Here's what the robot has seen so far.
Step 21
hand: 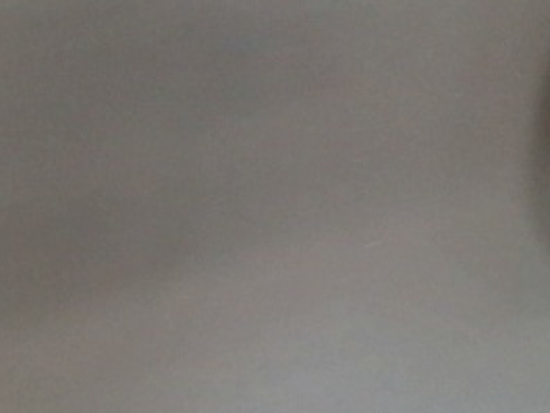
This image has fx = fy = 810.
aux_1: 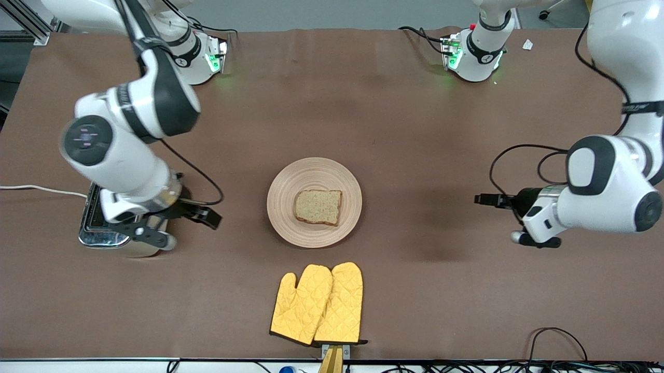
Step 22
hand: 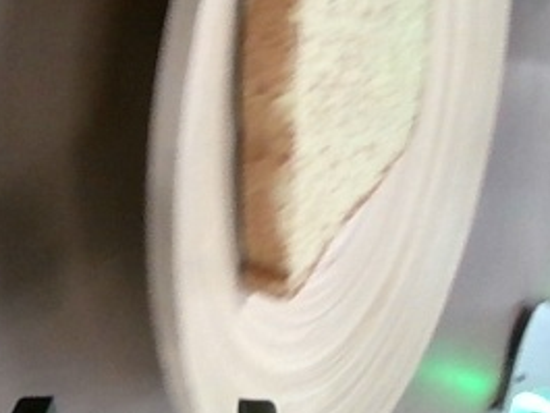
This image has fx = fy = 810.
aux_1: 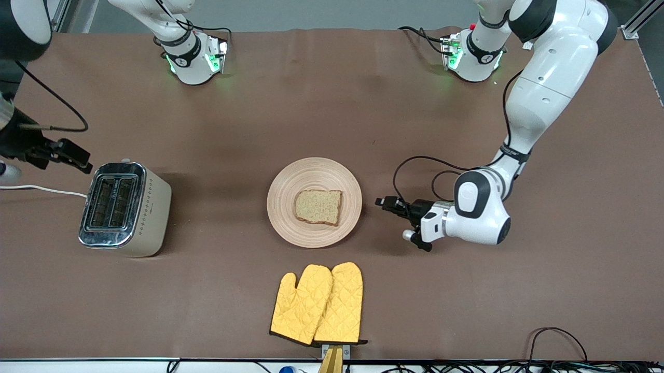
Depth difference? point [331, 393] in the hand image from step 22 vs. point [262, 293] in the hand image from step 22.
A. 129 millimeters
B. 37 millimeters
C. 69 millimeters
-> C. 69 millimeters
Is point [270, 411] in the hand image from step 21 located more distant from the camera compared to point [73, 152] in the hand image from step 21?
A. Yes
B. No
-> A. Yes
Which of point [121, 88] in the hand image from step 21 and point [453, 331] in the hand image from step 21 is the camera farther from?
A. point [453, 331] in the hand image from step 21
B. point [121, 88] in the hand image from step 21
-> A. point [453, 331] in the hand image from step 21
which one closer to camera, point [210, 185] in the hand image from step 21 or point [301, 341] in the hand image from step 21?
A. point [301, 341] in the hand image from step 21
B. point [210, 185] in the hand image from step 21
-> B. point [210, 185] in the hand image from step 21
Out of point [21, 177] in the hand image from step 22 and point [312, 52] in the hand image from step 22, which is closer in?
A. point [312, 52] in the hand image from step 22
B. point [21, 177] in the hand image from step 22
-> B. point [21, 177] in the hand image from step 22
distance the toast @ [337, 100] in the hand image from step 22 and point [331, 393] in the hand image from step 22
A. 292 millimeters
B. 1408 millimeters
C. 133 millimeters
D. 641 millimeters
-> C. 133 millimeters
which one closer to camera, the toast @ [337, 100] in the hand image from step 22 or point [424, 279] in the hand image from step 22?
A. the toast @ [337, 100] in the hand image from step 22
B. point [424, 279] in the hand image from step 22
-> A. the toast @ [337, 100] in the hand image from step 22
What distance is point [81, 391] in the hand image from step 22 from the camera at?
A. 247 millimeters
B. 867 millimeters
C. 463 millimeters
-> A. 247 millimeters
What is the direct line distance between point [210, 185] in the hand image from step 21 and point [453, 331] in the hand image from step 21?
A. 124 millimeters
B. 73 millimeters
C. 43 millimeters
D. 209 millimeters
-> D. 209 millimeters
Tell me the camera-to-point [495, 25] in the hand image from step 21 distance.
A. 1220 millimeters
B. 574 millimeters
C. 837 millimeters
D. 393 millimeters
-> D. 393 millimeters
